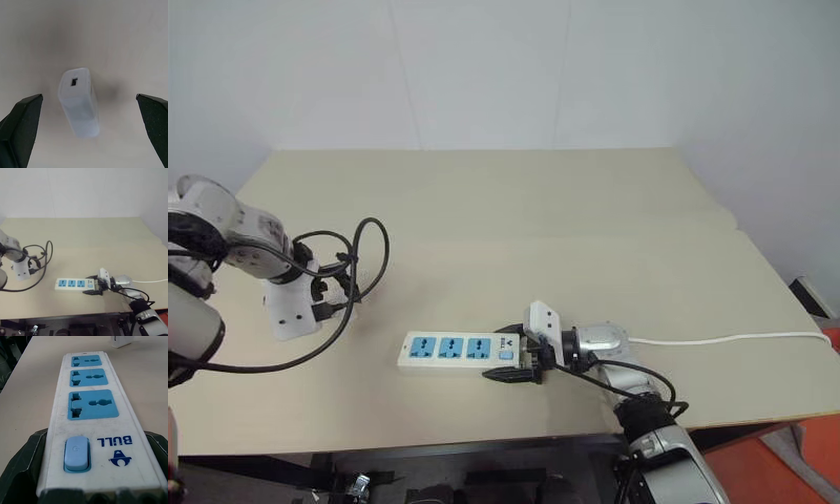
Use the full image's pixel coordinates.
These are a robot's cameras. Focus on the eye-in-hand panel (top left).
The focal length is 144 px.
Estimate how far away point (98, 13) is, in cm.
8.8
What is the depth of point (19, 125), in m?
0.065
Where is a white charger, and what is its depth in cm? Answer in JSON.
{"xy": [79, 101], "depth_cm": 9.2}
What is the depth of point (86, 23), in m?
0.091
